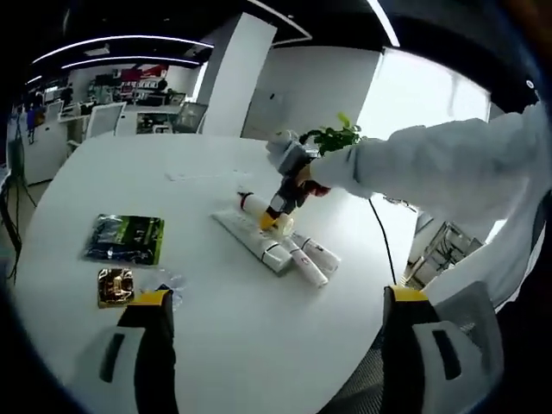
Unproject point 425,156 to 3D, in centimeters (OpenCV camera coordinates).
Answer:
(17.9, -6.2, 16.2)

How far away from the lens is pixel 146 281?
189mm

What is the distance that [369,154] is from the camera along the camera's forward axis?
222 mm

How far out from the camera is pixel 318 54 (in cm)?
235.9

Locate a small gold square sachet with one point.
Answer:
(115, 285)

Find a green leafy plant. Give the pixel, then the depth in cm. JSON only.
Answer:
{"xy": [332, 136], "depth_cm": 96.2}

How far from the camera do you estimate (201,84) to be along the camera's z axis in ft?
8.139

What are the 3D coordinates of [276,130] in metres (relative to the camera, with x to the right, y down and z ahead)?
(-0.051, -1.450, 3.245)

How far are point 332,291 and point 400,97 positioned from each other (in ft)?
8.858

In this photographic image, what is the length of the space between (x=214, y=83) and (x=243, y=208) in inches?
108.71

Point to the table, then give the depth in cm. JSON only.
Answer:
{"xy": [216, 336], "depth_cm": 17.0}

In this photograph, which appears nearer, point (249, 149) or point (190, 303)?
point (190, 303)

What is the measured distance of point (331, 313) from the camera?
0.820 feet

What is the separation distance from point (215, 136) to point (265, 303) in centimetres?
102.6

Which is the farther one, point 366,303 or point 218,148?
point 218,148

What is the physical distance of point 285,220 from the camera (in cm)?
36.8

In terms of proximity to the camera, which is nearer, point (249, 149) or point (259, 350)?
point (259, 350)

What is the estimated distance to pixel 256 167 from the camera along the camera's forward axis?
0.717 metres

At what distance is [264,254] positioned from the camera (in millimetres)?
296

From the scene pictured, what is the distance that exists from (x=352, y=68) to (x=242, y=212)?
9.844ft
